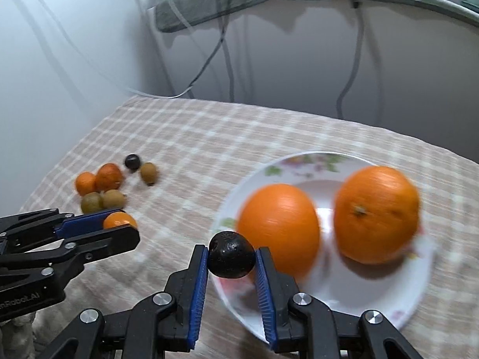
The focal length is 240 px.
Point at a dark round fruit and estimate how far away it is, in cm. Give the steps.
Position in the image: (231, 254)
Edge pixels: (207, 255), (255, 255)
Apparent size = 255 - 207 = 48 px
Actual size ≈ 2.3 cm
Depth = focal length × actual size / apparent size = 240 × 2.3 / 48 = 11.5 cm
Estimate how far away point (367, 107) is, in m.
0.388
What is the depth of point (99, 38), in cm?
39.8
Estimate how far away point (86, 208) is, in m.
0.260
